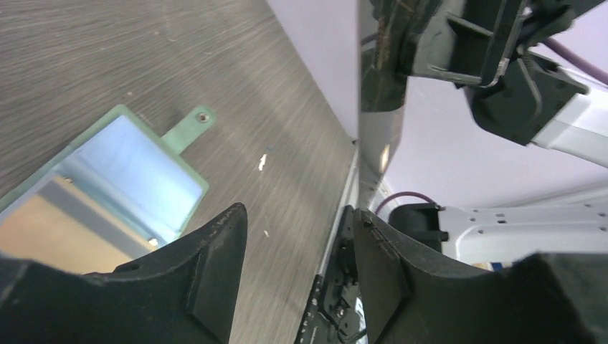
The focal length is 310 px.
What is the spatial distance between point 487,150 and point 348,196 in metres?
0.32

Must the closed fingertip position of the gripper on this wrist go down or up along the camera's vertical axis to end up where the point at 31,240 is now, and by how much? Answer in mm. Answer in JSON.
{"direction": "down", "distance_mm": 18}

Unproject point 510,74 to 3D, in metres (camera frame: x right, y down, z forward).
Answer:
(0.148, -0.072, 0.220)

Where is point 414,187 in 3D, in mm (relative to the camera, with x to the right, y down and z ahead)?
(263, 31, 733)

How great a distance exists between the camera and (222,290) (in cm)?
10.4

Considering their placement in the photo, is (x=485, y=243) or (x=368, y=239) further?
(x=485, y=243)

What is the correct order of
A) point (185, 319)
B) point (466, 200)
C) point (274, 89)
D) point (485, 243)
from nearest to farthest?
point (185, 319)
point (485, 243)
point (274, 89)
point (466, 200)

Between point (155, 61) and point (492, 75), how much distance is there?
0.945 ft

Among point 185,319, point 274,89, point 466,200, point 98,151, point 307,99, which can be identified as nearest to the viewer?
point 185,319

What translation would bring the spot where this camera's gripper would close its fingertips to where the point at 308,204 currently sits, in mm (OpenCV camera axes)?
(9, 26, 293)

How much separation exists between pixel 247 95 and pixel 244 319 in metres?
0.27

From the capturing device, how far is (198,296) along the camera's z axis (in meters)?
0.08

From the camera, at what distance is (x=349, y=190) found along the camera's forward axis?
0.57 meters

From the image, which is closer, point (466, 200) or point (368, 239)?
point (368, 239)

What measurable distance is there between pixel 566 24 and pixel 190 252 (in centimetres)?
27.2

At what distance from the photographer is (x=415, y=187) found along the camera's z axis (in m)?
0.73

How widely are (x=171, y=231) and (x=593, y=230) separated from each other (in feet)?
1.32

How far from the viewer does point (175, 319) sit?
0.219 feet

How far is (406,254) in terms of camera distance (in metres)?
0.08

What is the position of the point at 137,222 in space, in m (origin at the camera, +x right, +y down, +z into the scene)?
(-0.122, 0.036, 0.226)

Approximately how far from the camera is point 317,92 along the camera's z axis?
0.60 m

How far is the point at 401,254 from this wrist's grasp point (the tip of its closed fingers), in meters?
0.07

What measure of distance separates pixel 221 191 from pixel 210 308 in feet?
0.77

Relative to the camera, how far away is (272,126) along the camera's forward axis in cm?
43.2

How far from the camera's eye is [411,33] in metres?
0.10

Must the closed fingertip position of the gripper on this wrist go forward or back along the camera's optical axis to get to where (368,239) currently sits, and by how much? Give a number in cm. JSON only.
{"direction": "back", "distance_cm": 3.8}

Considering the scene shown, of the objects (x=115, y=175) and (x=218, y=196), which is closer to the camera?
(x=115, y=175)
